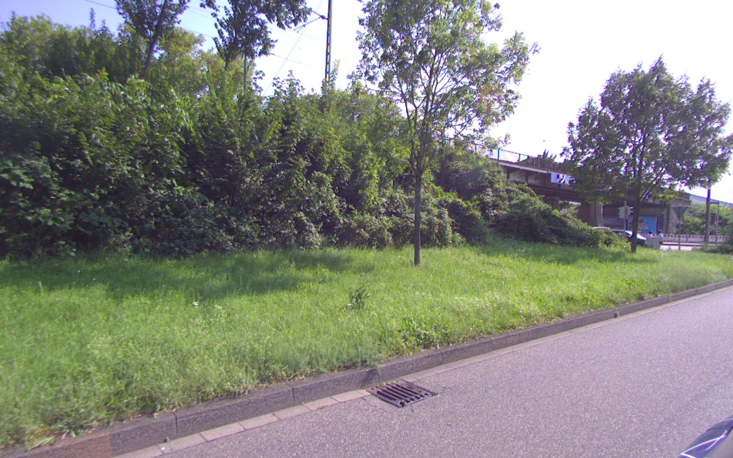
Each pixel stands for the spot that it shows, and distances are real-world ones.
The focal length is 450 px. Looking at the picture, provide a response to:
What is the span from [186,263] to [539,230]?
1666cm

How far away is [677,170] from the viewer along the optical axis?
19309 mm

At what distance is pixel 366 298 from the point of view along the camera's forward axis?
25.2ft

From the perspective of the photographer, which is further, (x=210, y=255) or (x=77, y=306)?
(x=210, y=255)

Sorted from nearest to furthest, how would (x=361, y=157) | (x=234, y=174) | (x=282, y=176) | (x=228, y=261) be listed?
(x=228, y=261)
(x=234, y=174)
(x=282, y=176)
(x=361, y=157)

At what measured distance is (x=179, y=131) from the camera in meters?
11.5

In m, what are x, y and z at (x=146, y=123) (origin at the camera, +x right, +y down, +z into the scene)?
(-5.18, -2.39, 10.23)

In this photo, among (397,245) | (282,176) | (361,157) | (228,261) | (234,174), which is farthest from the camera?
(361,157)

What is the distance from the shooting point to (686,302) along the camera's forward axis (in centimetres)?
1023

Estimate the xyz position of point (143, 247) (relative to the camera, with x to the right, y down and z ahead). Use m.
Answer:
(-4.58, 0.35, 8.89)

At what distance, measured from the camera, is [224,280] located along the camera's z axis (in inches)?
289

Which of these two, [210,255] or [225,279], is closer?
[225,279]

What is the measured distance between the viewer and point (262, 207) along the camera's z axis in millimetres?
11212

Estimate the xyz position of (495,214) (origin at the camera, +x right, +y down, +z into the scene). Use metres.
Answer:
(6.18, -0.68, 22.17)

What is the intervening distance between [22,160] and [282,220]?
615 centimetres

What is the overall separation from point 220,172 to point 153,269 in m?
4.36

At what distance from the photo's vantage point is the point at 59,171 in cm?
880

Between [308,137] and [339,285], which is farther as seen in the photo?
[308,137]

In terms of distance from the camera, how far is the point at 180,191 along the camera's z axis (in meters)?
9.70

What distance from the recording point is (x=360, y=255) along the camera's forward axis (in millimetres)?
12155

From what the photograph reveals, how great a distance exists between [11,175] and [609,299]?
10985mm

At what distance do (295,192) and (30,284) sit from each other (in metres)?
6.78

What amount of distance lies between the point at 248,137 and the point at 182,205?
293 centimetres
